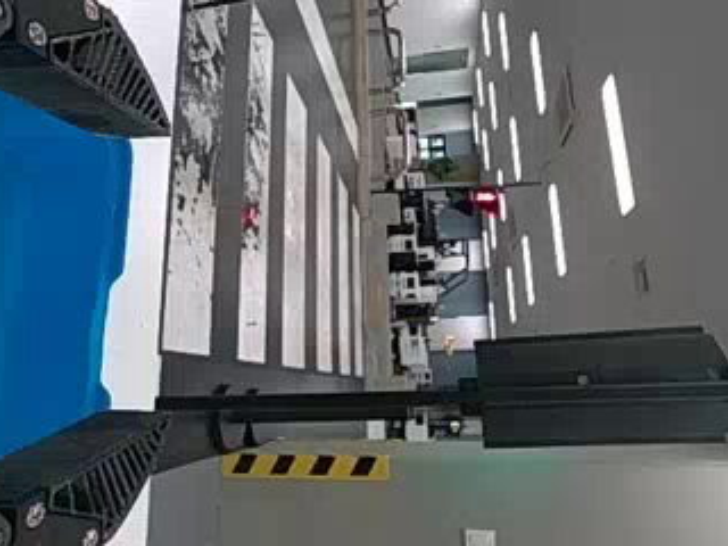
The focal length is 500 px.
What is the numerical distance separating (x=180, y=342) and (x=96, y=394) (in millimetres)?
1745

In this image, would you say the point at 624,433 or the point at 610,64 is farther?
the point at 610,64

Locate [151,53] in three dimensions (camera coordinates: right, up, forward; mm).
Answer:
(-246, 254, 558)

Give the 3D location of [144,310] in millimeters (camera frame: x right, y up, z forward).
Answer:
(-235, -40, 518)

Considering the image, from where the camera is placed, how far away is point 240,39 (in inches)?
108.71

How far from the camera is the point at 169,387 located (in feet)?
6.157

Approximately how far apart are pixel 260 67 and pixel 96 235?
2988mm

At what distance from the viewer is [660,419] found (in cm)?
143.9

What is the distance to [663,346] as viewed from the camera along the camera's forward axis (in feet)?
4.914

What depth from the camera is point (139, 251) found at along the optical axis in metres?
0.515

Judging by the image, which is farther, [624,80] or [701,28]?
[624,80]

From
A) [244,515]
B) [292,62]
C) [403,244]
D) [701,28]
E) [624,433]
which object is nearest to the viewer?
[624,433]

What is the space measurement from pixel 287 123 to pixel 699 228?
2.732 meters

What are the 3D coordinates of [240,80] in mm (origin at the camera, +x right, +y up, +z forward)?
(-697, 1078, 2732)

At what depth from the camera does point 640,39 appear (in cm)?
361.7

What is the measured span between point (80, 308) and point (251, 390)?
7.993ft

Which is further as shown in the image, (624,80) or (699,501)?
(624,80)

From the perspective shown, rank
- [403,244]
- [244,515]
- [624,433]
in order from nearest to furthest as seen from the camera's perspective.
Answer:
[624,433]
[244,515]
[403,244]

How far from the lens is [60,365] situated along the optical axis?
13.27 inches

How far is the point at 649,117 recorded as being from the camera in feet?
11.586

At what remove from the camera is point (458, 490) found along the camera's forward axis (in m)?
2.066

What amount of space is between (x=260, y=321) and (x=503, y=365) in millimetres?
1660

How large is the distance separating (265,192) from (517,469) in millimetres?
2050
